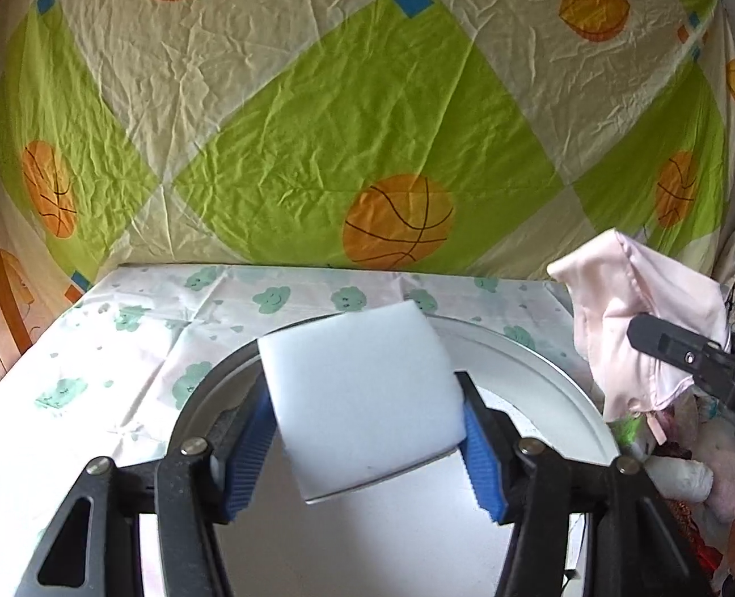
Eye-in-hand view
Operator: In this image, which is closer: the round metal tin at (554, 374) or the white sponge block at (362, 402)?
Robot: The white sponge block
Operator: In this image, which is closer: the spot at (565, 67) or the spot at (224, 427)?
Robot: The spot at (224, 427)
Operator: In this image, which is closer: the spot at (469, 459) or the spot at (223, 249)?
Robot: The spot at (469, 459)
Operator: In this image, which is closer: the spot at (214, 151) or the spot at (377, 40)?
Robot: The spot at (377, 40)
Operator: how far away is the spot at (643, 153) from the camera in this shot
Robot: 16.1in
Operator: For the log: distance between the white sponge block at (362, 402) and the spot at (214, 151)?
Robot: 15.6in
